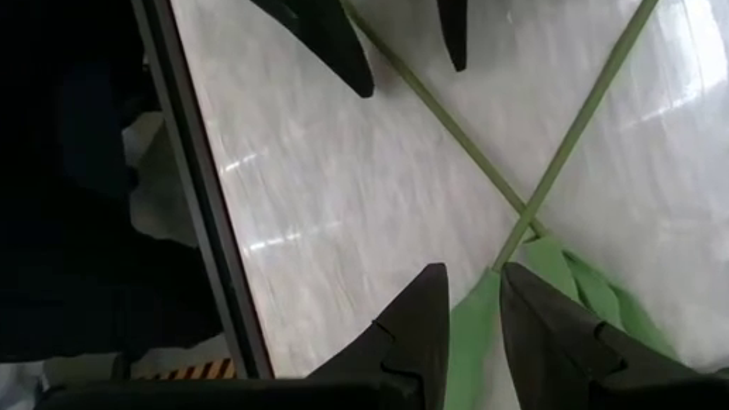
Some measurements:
Query: Robot, how far forward along the gripper's pointing direction is the leaf seen at (x=466, y=359) from your fingertips?
a: 54 millimeters
b: 111 millimeters
Result: a: 54 millimeters
Query: Gripper-frame vertical error to the leaf seen at (x=466, y=359)?
a: up by 66 millimeters
b: down by 66 millimeters
Result: b: down by 66 millimeters
